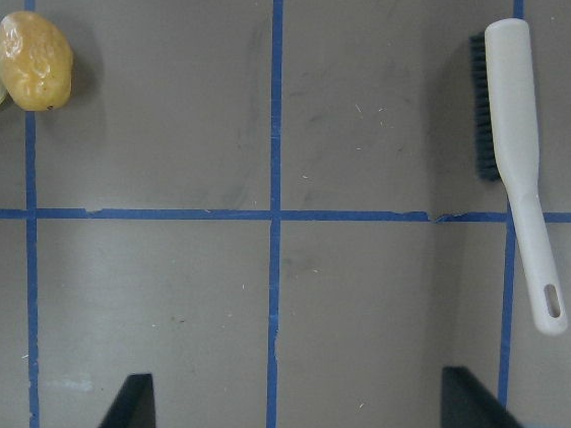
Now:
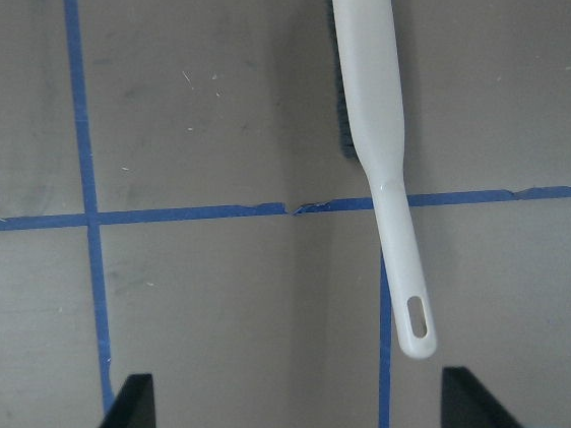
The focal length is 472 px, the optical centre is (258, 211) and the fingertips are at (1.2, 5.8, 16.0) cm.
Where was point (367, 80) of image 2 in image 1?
[512, 115]
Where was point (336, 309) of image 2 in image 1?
[466, 303]
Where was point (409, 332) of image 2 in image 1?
[545, 313]
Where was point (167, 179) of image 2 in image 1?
[336, 187]
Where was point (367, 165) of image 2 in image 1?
[508, 180]
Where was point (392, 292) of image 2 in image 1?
[529, 280]
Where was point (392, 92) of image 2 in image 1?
[531, 123]
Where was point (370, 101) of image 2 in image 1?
[513, 130]
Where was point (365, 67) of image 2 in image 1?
[511, 104]
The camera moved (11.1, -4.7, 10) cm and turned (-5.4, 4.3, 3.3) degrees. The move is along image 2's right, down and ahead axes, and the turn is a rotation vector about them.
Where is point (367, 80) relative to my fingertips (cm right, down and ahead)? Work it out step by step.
Same point in image 1: (512, 115)
Lens distortion: small
Without the rotation = (512, 115) rotated by (5.4, -4.3, -3.3) degrees = (467, 59)
Disparity in x = 467 - 367 = 100 px
Pixels from centre = 467 - 258 = 209 px
Depth = (focal length × move right - pixels from centre × move ahead) / disparity = (472 × 11.1 - 209 × 10) / 100 = (5239.2 - 2090) / 100 = 3149.2 / 100 = 31.5 cm
Right of the camera = (x - centre x) × depth / focal length = (367 - 258) × 31.5 / 472 = 7.3 cm
Down from the camera = (y - centre y) × depth / focal length = (80 - 211) × 31.5 / 472 = -8.7 cm
From the fingertips = (right, down, depth) - fingertips = (7.3, -8.7, 31.5) - (1.2, 5.8, 16.0) = (6.1, -14.5, 15.5) cm
Between the fingers? no
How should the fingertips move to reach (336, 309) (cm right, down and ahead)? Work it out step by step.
Same point in image 1: (466, 303)
Lens distortion: small
Without the rotation = (466, 303) rotated by (5.4, -4.3, -3.3) degrees = (426, 245)
Disparity in x = 426 - 336 = 90 px
Pixels from centre = 426 - 258 = 168 px
Depth = (focal length × move right - pixels from centre × move ahead) / disparity = (472 × 11.1 - 168 × 10) / 90 = (5239.2 - 1680) / 90 = 3559.2 / 90 = 39.5 cm
Right of the camera = (x - centre x) × depth / focal length = (336 - 258) × 39.5 / 472 = 6.5 cm
Down from the camera = (y - centre y) × depth / focal length = (309 - 211) × 39.5 / 472 = 8.2 cm
From the fingertips = (right, down, depth) - fingertips = (6.5, 8.2, 39.5) - (1.2, 5.8, 16.0) = (5.3, 2.4, 23.5) cm
Between the fingers? no
